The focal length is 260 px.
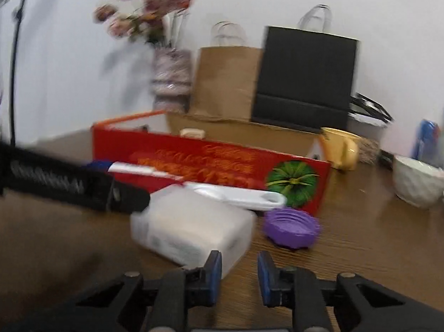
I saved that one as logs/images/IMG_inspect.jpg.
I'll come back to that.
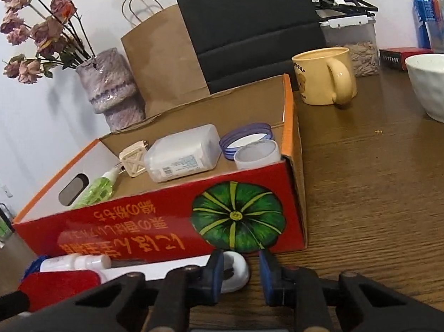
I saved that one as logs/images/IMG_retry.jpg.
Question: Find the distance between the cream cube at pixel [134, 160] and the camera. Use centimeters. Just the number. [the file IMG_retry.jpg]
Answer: 37.1

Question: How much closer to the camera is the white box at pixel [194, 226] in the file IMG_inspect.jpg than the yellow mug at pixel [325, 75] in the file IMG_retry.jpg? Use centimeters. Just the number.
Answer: 15.2

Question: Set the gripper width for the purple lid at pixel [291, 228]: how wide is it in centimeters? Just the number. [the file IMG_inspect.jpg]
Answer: 5.4

